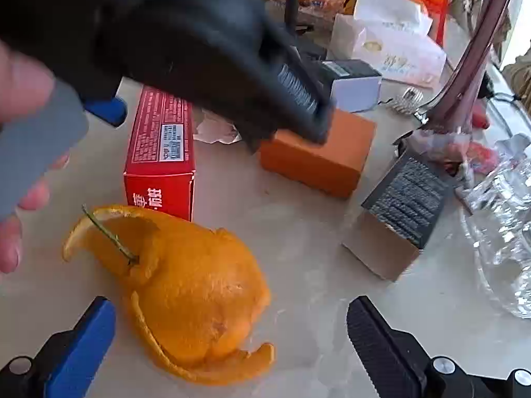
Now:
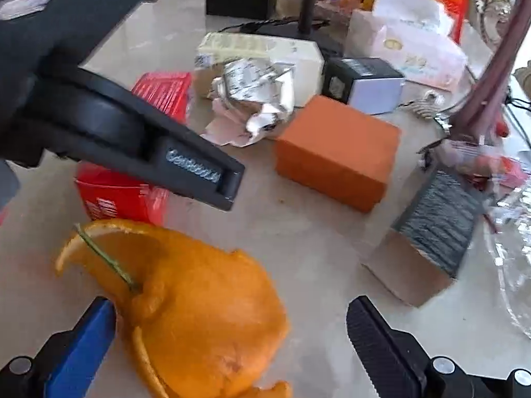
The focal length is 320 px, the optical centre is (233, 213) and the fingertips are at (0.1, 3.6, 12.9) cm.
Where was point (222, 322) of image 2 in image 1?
[209, 288]
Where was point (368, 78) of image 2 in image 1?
[345, 78]
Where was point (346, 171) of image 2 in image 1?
[325, 162]
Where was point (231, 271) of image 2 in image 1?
[216, 246]
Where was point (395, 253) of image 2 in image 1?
[369, 232]
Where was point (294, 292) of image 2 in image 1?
[277, 270]
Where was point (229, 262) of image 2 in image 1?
[215, 239]
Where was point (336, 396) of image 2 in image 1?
[319, 362]
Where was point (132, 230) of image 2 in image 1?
[130, 213]
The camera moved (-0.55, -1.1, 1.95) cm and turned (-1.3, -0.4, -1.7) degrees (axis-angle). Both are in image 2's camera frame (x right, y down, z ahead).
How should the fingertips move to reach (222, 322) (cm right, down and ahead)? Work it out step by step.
Match in image 1: (209, 288)
Lens distortion: too large to triangulate
Depth by eye: about 10.2 cm
Right of the camera = (x - centre x) * depth / focal length = (222 - 233) * 10.2 / 320 = -0.4 cm
Down from the camera = (y - centre y) * depth / focal length = (322 - 213) * 10.2 / 320 = 3.5 cm
From the fingertips = (right, down, depth) - fingertips = (-0.4, 3.5, 10.2) - (0.1, 3.6, 12.9) = (-0.5, -0.1, -2.7) cm
Would the fingertips close on that exact spot? maybe
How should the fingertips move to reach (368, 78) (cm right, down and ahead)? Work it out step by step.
Match in image 1: (345, 78)
Lens distortion: too large to triangulate
Depth by eye: about 22.5 cm
Right of the camera: about 10.9 cm
Down from the camera: about -10.9 cm
From the fingertips = (right, down, depth) - fingertips = (10.9, -10.9, 22.5) - (0.1, 3.6, 12.9) = (10.8, -14.5, 9.6) cm
Would the fingertips close on that exact spot? no
